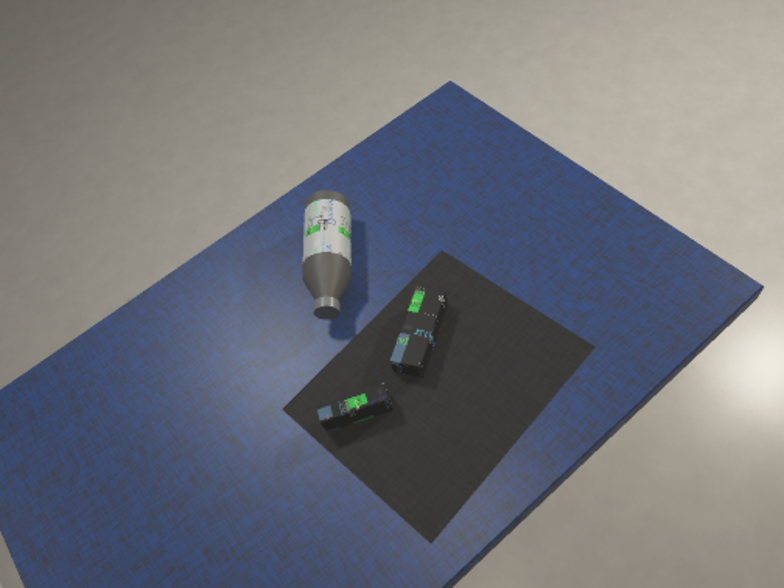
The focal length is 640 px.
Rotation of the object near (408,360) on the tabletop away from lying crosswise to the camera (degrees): 72 degrees
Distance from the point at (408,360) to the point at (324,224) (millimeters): 205mm
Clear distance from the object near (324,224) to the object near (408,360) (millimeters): 78mm
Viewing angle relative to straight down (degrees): 35 degrees
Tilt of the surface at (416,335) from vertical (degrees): 90 degrees
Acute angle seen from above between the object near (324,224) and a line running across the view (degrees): 87 degrees
